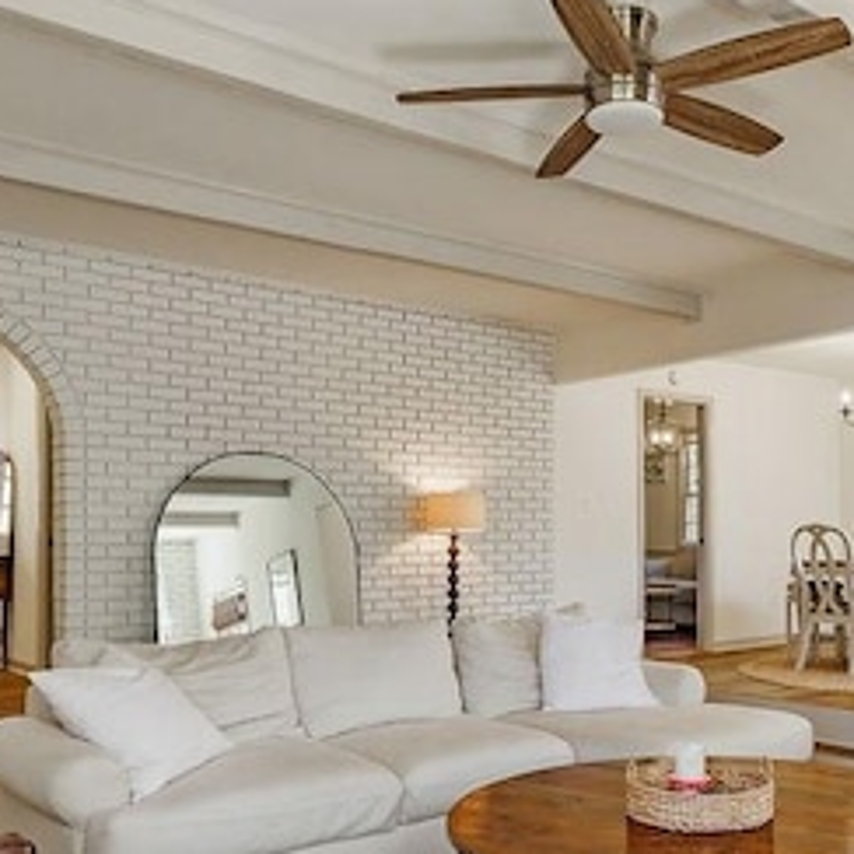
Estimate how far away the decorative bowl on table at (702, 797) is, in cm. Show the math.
Endpoints: (625, 795), (775, 795)
Physical span ≈ 36.6 cm
Span in the image = 775 − 625 = 150 px
Focal length ≈ 1090 px
Depth = focal length × physical span ÷ span in the image = 1090 × 36.6 ÷ 150 = 266.0 cm
